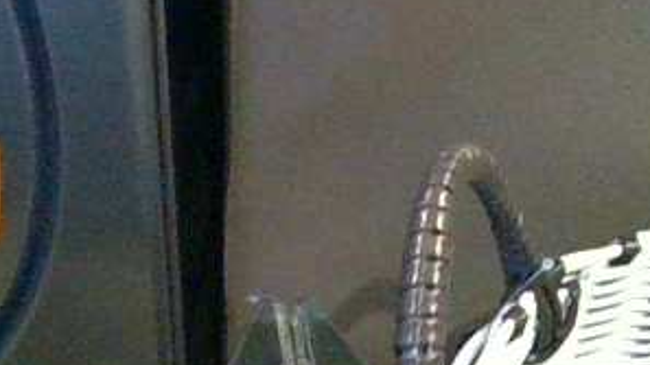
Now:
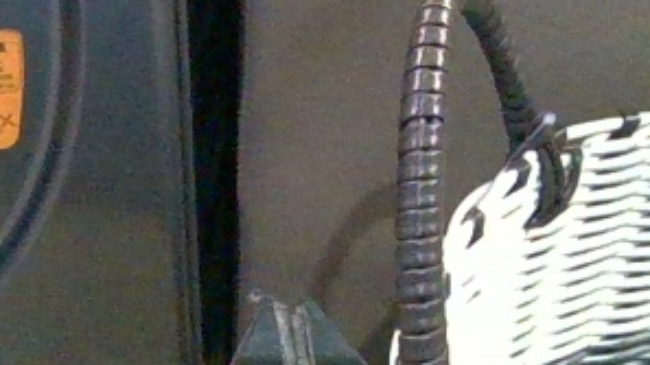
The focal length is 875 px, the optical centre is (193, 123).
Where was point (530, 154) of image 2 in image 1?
[528, 295]
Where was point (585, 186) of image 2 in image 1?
[583, 311]
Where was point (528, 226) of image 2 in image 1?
[525, 364]
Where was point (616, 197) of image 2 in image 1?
[613, 317]
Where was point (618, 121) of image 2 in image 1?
[617, 248]
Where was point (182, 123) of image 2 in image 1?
[167, 226]
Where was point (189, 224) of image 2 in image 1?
[174, 321]
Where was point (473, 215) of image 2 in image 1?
out of view
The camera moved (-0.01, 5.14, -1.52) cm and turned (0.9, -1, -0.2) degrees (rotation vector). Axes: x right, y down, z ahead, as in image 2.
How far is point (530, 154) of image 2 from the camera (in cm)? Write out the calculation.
Match in image 1: (528, 295)
Lens distortion: small
With the camera's turn undone = (528, 295) rotated by (-0.9, 1, 0.2) degrees = (546, 312)
Parallax in y = 312 - 154 = 158 px
Pixels from centre = 312 - 123 = 189 px
Depth = (focal length * move down - pixels from centre * move ahead) / parallax = (875 * 5.14 - 189 * (-1.52)) / 158 = (4497.5 - (-287.28)) / 158 = 4784.78 / 158 = 30.3 cm
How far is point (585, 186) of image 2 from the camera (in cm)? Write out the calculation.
Match in image 1: (583, 311)
Lens distortion: small
With the camera's turn undone = (583, 311) rotated by (-0.9, 1, 0.2) degrees = (602, 328)
Parallax in y = 328 - 186 = 142 px
Pixels from centre = 328 - 123 = 205 px
Depth = (focal length * move down - pixels from centre * move ahead) / parallax = (875 * 5.14 - 205 * (-1.52)) / 142 = (4497.5 - (-311.6)) / 142 = 4809.1 / 142 = 33.9 cm
